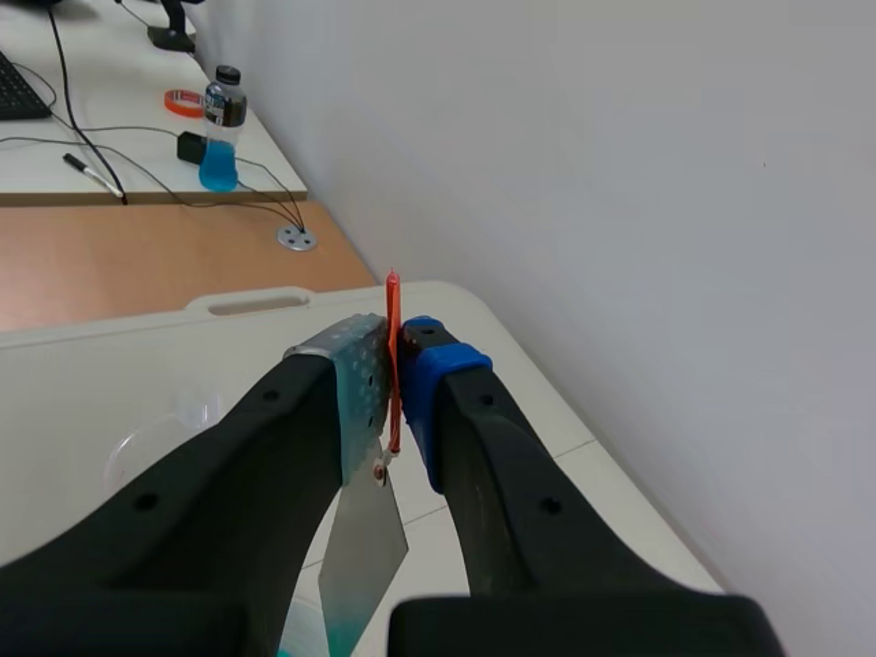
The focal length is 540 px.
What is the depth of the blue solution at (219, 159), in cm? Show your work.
Real size: about 9.2 cm
Edges: (216, 190), (222, 141)
Size in pixels = sqrt((222 - 216)^2 + (190 - 141)^2) = 49 px
Depth = focal length * real size / size in pixels = 540 * 9.2 / 49 = 101.4 cm
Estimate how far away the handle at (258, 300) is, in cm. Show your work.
Real size: about 13.1 cm
Edges: (186, 309), (313, 295)
Size in pixels = sqrt((313 - 186)^2 + (309 - 295)^2) = 128 px
Depth = focal length * real size / size in pixels = 540 * 13.1 / 128 = 55.3 cm
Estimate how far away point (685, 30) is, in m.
0.516
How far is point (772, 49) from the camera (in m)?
0.463
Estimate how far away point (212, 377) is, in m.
0.482
